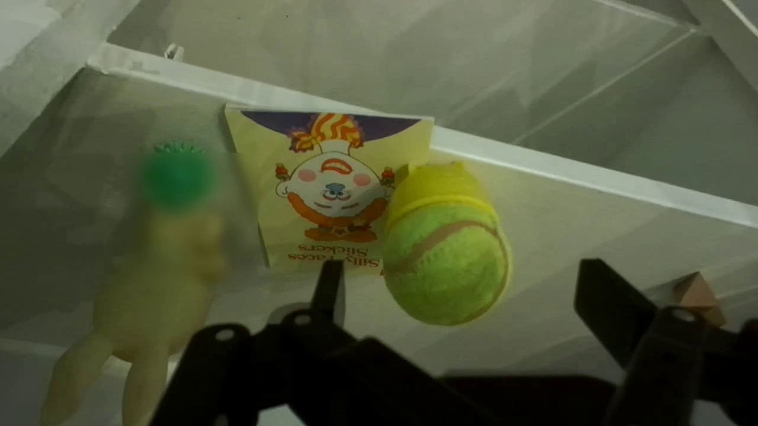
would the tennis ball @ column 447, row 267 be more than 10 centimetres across No
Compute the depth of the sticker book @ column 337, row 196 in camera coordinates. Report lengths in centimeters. 25.8
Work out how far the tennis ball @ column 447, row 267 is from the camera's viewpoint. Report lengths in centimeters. 19.0
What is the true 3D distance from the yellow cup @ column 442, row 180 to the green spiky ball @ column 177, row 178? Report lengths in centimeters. 13.5
